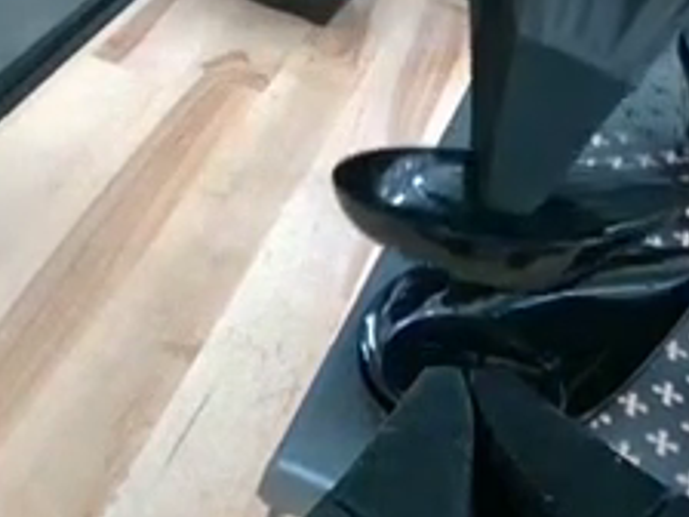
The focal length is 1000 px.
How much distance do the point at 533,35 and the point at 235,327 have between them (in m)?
0.275

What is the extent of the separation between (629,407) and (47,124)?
13.97 inches

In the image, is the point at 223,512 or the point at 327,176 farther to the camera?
the point at 327,176

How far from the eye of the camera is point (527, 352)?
214mm

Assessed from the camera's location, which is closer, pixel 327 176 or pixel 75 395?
pixel 75 395

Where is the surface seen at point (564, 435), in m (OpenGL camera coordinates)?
(0.020, -0.016, -0.088)

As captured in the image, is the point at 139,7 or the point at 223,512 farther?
the point at 139,7

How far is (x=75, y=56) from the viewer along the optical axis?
54.1cm

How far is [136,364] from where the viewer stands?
39.8cm

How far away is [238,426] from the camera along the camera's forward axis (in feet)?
1.271

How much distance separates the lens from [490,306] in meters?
0.215

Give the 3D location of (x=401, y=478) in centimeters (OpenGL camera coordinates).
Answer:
(0.5, -1.7, -7.9)

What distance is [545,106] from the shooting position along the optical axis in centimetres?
17.1

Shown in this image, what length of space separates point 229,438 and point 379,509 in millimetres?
316

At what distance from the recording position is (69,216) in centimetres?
45.1

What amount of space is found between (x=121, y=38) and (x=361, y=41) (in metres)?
0.146

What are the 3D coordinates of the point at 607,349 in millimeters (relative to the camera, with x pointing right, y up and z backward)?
(58, -20, -216)

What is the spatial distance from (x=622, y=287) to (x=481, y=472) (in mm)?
135

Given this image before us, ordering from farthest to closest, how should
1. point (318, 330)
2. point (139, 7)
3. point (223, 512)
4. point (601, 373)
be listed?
point (139, 7), point (318, 330), point (223, 512), point (601, 373)

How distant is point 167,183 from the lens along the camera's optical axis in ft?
1.580

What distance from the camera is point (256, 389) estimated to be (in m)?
0.403

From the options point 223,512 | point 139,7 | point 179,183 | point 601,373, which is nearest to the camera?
point 601,373
